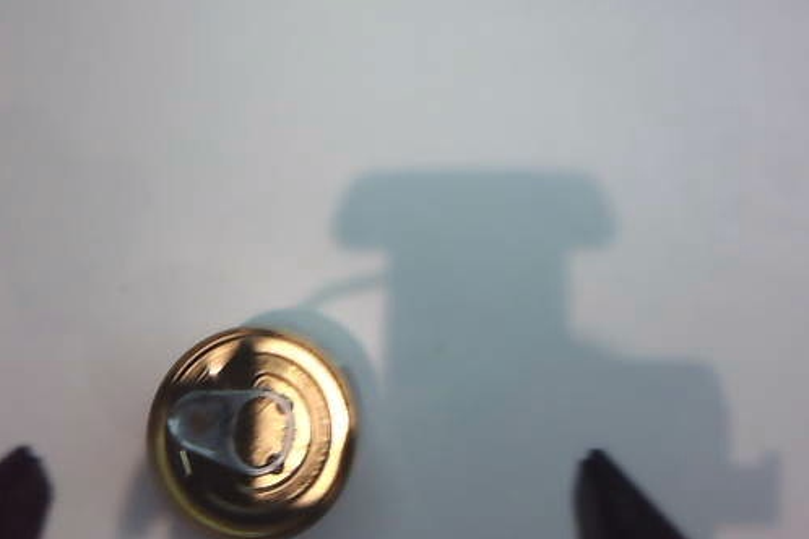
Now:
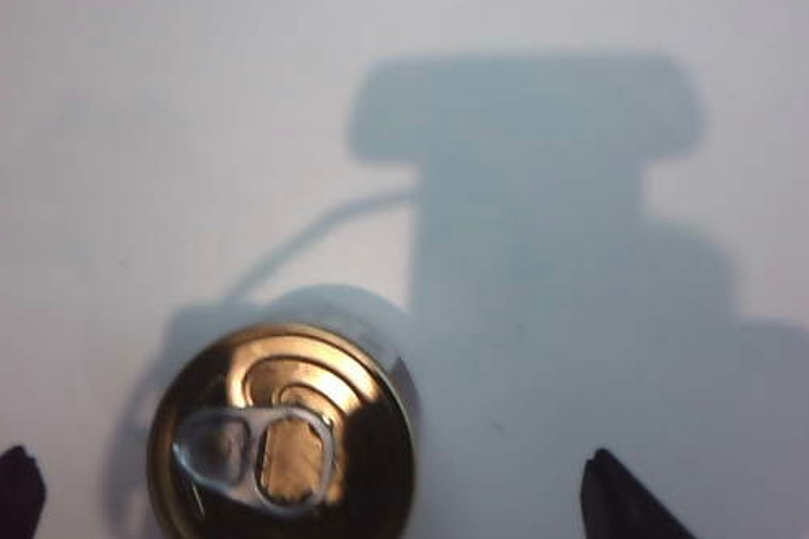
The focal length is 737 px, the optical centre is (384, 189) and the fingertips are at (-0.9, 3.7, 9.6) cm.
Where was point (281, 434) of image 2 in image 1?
[254, 410]
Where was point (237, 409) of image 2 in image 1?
[221, 391]
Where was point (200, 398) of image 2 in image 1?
[192, 382]
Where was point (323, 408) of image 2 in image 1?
[288, 392]
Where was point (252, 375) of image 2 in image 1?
[233, 366]
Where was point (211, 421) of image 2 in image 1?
[200, 399]
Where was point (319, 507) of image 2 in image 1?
[279, 468]
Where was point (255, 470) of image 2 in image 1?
[232, 437]
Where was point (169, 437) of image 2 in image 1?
[165, 412]
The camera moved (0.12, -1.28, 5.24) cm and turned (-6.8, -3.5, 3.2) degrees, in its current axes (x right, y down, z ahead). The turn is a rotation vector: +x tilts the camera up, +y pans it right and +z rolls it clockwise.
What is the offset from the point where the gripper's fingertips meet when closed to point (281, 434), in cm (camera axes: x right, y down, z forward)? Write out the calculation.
Match in image 1: (254, 410)
Lens distortion: small
Without the rotation = (254, 410) rotated by (6.8, 3.5, -3.2) degrees = (313, 321)
Disparity in y = 321 - 434 = -113 px
Pixels from centre = 321 - 189 = 132 px
Depth = (focal length · move down - pixels from centre · move ahead) / disparity = (737 · (-1.28) - 132 · 5.24) / (-113) = (-943.36 - 691.68) / (-113) = -1635.04 / (-113) = 14.5 cm
Right of the camera = (x - centre x) · depth / focal length = (281 - 384) · 14.5 / 737 = -2.0 cm
Down from the camera = (y - centre y) · depth / focal length = (434 - 189) · 14.5 / 737 = 4.8 cm
Offset = (right, down, depth) - fingertips = (-2.0, 4.8, 14.5) - (-0.9, 3.7, 9.6) = (-1.1, 1.1, 4.9) cm
If I closed now, would that point be between the fingertips? no
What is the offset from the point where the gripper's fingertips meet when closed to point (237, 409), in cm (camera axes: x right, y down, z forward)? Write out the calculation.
Match in image 1: (221, 391)
Lens distortion: small
Without the rotation = (221, 391) rotated by (6.8, 3.5, -3.2) degrees = (280, 305)
Disparity in y = 305 - 409 = -104 px
Pixels from centre = 305 - 189 = 116 px
Depth = (focal length · move down - pixels from centre · move ahead) / disparity = (737 · (-1.28) - 116 · 5.24) / (-104) = (-943.36 - 607.84) / (-104) = -1551.2 / (-104) = 14.9 cm
Right of the camera = (x - centre x) · depth / focal length = (237 - 384) · 14.9 / 737 = -3.0 cm
Down from the camera = (y - centre y) · depth / focal length = (409 - 189) · 14.9 / 737 = 4.4 cm
Offset = (right, down, depth) - fingertips = (-3.0, 4.4, 14.9) - (-0.9, 3.7, 9.6) = (-2.1, 0.7, 5.3) cm
If I closed now, would that point be between the fingertips? no
